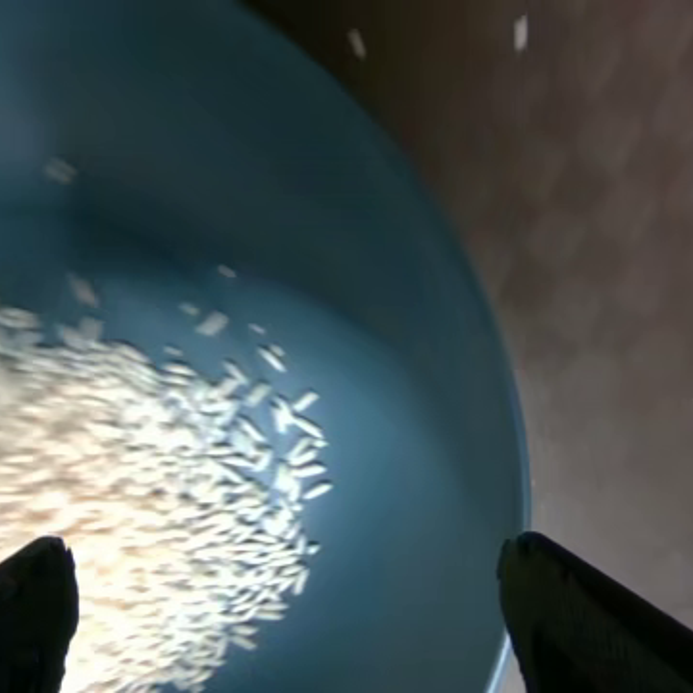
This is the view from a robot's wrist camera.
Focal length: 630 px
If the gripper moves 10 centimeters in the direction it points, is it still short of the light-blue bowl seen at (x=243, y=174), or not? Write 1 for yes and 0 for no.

0

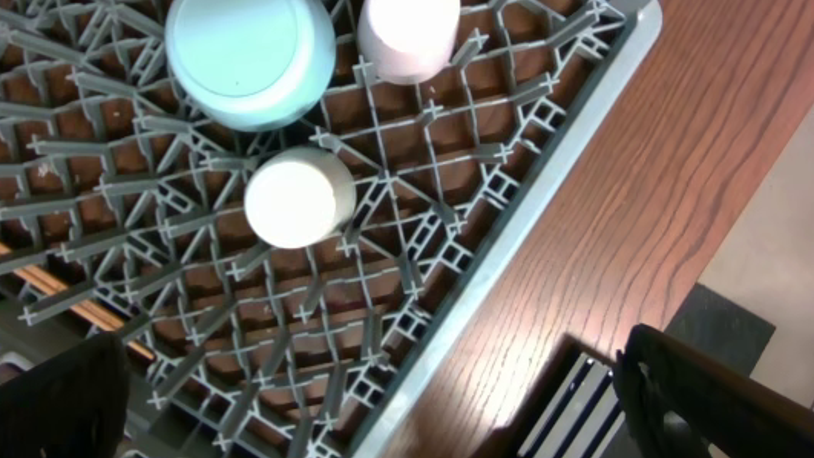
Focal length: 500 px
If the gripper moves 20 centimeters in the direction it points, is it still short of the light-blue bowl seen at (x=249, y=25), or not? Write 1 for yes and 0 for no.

1

